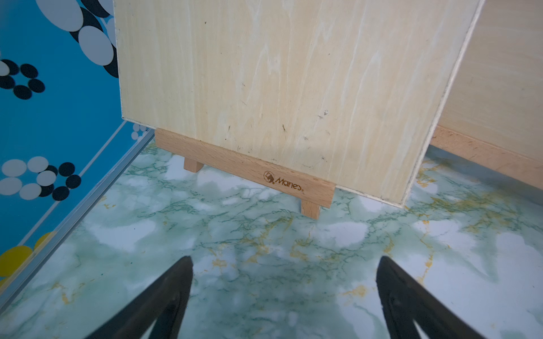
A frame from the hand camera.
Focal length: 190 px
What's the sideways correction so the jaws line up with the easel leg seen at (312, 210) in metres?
0.032 m to the right
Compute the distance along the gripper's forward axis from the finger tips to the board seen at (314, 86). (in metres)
0.095 m
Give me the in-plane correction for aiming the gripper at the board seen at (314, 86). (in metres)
0.026 m to the right, 0.068 m up
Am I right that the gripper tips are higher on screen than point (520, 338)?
yes
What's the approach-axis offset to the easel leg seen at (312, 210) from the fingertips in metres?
0.089 m
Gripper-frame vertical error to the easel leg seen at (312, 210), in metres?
0.043 m down
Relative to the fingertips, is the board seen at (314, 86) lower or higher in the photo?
higher
